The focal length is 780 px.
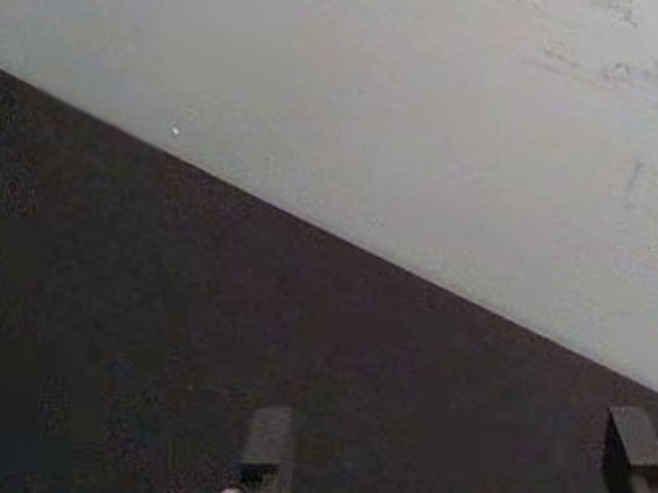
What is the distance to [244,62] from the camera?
0.446 m

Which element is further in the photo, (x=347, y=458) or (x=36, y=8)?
(x=36, y=8)

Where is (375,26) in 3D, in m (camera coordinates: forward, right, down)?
(0.407, 0.025, -0.117)

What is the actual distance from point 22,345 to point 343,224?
19.7cm

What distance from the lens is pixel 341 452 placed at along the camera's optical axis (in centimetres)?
32.9

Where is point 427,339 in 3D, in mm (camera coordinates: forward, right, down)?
(399, 50, 47)

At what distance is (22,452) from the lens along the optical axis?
0.293m

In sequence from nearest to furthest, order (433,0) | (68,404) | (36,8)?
1. (68,404)
2. (433,0)
3. (36,8)

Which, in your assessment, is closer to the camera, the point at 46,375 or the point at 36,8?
the point at 46,375

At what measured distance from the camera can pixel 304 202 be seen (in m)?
0.470

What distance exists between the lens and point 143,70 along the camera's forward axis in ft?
1.554

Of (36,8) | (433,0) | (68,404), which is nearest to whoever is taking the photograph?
(68,404)

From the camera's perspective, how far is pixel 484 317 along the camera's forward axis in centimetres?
42.6

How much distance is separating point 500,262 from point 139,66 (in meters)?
0.243

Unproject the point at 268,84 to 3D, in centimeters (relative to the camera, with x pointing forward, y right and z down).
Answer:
(44.6, -3.4, -9.3)

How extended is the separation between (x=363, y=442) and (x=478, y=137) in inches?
6.78

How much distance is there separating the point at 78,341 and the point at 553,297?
0.817 feet

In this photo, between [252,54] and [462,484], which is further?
[252,54]

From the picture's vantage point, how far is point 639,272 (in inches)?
16.07

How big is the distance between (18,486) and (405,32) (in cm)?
26.9

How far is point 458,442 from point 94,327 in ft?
0.542

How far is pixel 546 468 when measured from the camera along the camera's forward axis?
348 mm

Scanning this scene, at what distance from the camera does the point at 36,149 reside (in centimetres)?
43.7
